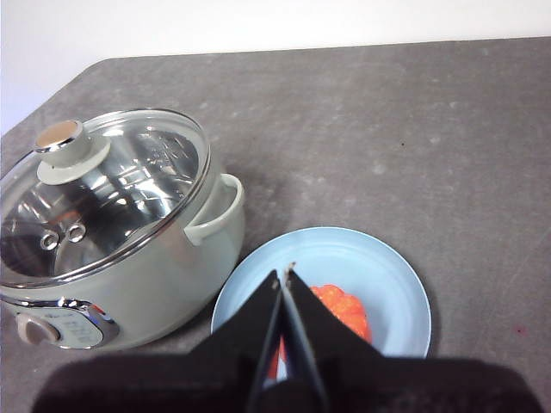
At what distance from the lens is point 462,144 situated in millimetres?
494

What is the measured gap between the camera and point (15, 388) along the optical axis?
39.6 centimetres

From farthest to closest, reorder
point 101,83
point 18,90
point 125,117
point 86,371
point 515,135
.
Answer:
point 18,90, point 101,83, point 515,135, point 125,117, point 86,371

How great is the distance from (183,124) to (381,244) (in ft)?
0.802

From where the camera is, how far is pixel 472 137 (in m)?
0.499

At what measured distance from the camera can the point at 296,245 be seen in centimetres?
42.6

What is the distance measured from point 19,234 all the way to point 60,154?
0.353ft

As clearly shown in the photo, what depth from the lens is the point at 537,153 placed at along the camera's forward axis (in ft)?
1.499

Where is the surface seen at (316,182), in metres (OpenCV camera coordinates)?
(0.044, -0.029, 0.507)

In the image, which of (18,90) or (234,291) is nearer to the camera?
(234,291)

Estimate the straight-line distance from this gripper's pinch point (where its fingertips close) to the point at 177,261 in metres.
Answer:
0.223

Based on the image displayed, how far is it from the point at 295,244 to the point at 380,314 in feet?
0.377

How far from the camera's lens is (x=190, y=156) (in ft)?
1.395

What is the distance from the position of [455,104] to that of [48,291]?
0.537 m

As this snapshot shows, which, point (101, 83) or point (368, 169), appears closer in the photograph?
point (368, 169)

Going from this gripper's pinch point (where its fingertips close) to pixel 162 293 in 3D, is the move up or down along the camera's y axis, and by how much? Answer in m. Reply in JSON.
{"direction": "down", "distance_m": 0.052}

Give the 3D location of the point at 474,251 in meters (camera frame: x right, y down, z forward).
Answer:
(0.192, 0.046, 0.389)

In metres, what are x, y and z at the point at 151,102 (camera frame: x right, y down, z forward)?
(-0.255, -0.200, 0.757)

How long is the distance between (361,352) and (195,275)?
0.296m

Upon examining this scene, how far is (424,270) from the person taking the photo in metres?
0.388

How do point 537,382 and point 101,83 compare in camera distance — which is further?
point 101,83

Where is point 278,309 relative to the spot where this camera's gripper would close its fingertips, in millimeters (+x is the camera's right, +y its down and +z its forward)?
(-1, 3, -28)

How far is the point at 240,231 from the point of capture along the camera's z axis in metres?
0.414

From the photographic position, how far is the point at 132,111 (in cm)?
44.4

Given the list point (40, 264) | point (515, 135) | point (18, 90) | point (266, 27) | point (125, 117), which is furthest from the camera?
point (18, 90)

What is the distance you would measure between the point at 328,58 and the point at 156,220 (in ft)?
1.471

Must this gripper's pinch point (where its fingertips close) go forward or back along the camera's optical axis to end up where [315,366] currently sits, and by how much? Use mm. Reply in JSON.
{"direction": "back", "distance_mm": 58}
